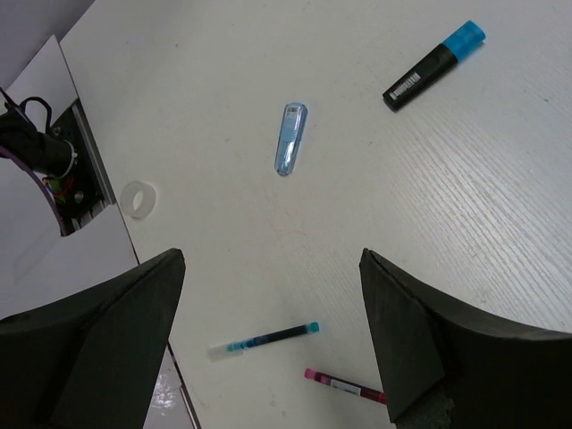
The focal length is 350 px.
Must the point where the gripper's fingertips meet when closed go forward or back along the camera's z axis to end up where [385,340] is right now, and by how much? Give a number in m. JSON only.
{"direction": "back", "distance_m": 0.036}

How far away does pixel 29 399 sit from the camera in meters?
0.064

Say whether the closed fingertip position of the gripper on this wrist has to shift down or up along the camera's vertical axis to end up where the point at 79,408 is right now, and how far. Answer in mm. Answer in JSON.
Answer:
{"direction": "down", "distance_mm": 26}

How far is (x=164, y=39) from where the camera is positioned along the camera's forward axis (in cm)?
54.8

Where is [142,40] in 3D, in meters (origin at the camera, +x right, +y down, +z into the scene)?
(-0.237, -0.296, 0.572)

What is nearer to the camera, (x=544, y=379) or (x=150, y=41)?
(x=544, y=379)

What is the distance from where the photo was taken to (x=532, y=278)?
0.293 meters

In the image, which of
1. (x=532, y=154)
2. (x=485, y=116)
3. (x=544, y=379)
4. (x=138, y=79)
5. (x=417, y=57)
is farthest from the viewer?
(x=138, y=79)

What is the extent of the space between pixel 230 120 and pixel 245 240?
6.48 inches

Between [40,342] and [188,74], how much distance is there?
1.697ft

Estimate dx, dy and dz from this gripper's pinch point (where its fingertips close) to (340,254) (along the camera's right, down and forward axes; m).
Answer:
(0.063, 0.020, 0.219)

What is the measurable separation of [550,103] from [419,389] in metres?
0.336

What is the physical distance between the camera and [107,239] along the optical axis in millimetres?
524

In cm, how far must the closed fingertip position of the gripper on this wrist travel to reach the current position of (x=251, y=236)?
27.1

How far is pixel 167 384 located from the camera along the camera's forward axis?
43.1 cm

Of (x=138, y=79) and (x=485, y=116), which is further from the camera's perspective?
(x=138, y=79)

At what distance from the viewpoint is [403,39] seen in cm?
37.8

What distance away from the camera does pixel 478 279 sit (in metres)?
0.310

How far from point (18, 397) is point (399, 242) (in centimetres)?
32.5

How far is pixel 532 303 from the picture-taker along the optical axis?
0.953 ft

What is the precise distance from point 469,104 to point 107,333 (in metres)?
0.365

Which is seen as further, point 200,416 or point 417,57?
point 200,416

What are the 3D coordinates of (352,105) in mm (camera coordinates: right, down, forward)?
(74, -128, 391)

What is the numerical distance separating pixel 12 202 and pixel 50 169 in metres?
0.196

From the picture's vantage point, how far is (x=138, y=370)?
0.105 metres

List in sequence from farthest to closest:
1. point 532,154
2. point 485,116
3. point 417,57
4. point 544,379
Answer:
point 417,57 → point 485,116 → point 532,154 → point 544,379

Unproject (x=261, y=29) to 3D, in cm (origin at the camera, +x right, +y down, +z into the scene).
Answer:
(-3.3, -25.6, 46.7)
